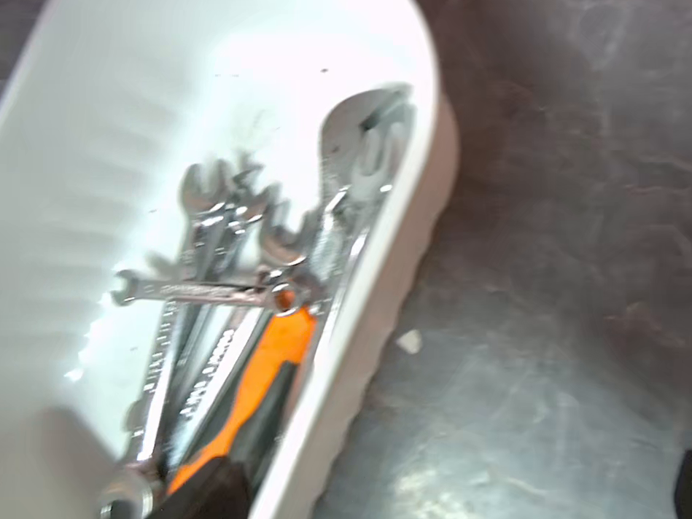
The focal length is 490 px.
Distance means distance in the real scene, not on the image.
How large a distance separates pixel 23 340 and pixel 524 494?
22.4 centimetres

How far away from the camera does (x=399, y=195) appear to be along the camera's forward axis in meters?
0.138

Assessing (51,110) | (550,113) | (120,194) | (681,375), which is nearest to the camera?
(681,375)

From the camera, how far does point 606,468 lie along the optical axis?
0.520ft

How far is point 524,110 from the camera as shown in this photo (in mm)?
177

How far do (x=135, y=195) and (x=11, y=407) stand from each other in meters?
0.102

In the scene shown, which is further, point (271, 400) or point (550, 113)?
point (271, 400)

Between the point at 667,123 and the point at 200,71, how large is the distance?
20.9 centimetres

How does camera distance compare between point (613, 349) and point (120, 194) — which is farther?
point (120, 194)

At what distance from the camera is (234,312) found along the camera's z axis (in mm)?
241

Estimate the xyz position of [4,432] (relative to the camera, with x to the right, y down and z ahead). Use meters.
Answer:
(-0.144, 0.069, 0.263)

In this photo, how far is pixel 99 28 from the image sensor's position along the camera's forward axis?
219 millimetres

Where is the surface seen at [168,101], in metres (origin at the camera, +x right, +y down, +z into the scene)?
(-0.080, -0.070, 0.249)

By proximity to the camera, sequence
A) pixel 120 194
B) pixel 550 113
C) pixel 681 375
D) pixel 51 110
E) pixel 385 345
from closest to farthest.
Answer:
pixel 681 375 → pixel 550 113 → pixel 385 345 → pixel 51 110 → pixel 120 194

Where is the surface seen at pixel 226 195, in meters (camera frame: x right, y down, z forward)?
(-0.053, -0.029, 0.248)

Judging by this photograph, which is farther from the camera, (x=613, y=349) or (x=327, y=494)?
(x=327, y=494)

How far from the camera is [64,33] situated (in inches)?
8.43

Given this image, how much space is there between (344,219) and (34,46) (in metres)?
0.132

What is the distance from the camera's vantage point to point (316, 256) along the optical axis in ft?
0.722

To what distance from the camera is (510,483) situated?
17.5 cm

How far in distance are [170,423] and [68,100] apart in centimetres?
13.7

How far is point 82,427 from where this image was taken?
281 mm
